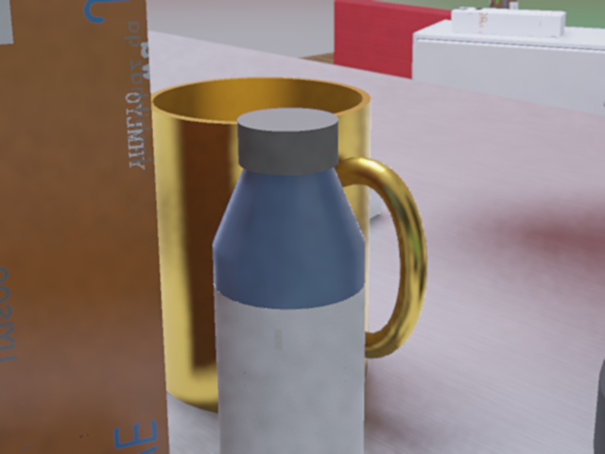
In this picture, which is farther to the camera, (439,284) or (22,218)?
(439,284)

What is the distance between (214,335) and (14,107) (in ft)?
0.436

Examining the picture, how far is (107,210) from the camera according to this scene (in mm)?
321

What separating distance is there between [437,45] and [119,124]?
160.7 cm

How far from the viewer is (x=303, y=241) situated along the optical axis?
0.312m

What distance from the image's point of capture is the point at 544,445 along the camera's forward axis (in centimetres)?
38.8

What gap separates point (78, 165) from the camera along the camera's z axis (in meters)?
0.313

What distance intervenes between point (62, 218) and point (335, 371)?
0.092m

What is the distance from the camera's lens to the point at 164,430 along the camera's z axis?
35.1 cm

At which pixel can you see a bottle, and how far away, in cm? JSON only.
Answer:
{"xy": [289, 293], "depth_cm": 31.4}

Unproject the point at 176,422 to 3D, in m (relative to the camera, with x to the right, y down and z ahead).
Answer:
(-0.047, 0.073, 0.406)

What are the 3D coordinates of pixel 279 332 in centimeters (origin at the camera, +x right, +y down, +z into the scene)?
(-0.7, 3.1, 31.8)

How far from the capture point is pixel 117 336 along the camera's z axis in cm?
33.4

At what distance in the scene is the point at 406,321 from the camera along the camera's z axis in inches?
15.18

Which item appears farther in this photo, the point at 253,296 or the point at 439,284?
the point at 439,284

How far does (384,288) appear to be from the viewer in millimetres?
530

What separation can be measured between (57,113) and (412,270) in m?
0.137
